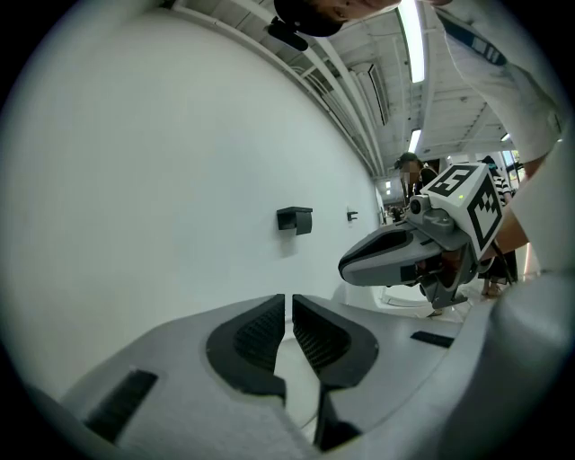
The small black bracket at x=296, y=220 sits 0.61 m from the camera.
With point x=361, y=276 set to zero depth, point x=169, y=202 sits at 0.22 m.
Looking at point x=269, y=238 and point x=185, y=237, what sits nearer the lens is point x=185, y=237.
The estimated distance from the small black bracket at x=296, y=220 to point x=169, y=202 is 0.49 m.
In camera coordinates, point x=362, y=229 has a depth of 2.01 m.
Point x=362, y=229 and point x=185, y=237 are 2.24 m apart.
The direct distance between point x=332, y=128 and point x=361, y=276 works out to 2.19 m.
